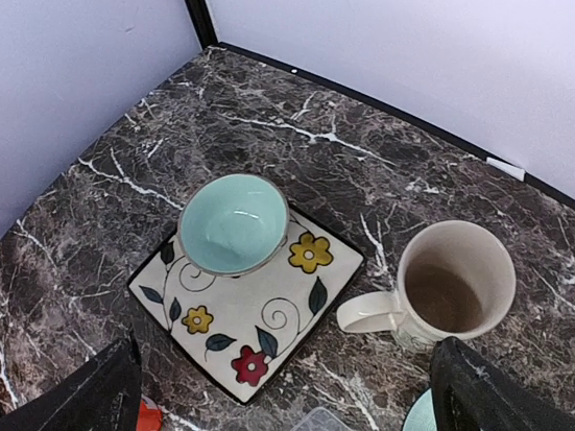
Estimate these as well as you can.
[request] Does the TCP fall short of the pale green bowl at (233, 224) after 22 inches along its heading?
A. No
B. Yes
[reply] A. No
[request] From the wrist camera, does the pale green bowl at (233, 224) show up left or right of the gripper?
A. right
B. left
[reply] B. left
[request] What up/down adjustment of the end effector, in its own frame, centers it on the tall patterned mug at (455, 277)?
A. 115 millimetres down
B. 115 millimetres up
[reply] A. 115 millimetres down
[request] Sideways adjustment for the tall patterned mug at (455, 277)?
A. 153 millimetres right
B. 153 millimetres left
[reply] A. 153 millimetres right
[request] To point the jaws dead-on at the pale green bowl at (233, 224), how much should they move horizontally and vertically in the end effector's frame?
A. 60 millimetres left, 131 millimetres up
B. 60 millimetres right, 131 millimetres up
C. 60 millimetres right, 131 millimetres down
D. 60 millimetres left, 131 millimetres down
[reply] D. 60 millimetres left, 131 millimetres down
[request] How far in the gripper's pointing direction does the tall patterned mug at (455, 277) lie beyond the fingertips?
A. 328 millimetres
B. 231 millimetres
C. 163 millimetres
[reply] C. 163 millimetres
